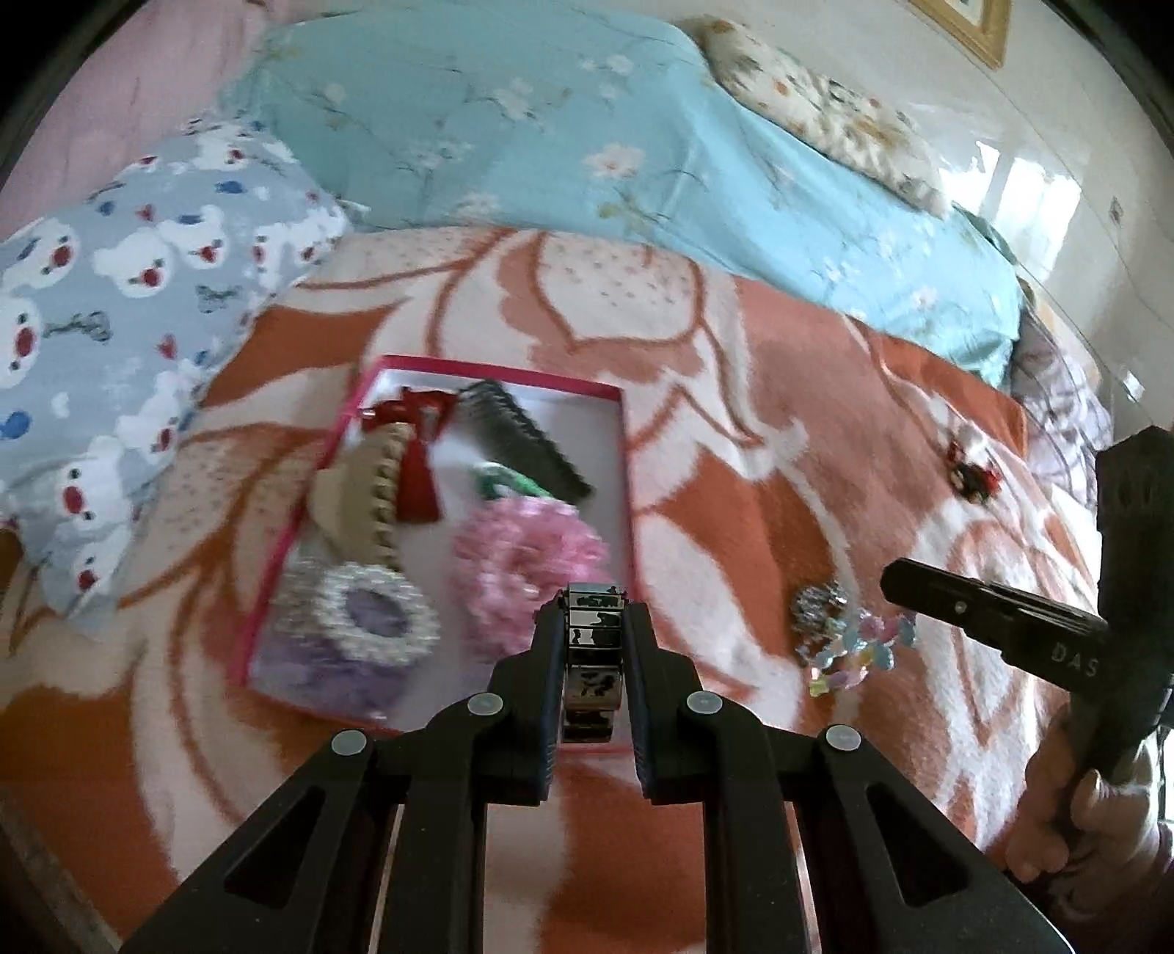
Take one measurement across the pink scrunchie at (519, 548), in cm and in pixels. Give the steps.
Real span ~ 8.9 cm
Opposite edges: (468, 608), (578, 513)
Apparent span = sqrt((578 - 468)**2 + (608 - 513)**2) = 145 px
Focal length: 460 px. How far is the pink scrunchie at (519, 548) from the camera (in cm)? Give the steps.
Depth = focal length * real span / apparent span = 460 * 8.9 / 145 = 28.2 cm
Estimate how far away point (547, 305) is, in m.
0.480
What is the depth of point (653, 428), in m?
0.420
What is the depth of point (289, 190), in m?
0.321
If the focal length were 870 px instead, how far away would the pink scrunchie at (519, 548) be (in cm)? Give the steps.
Depth = focal length * real span / apparent span = 870 * 8.9 / 145 = 53.4 cm
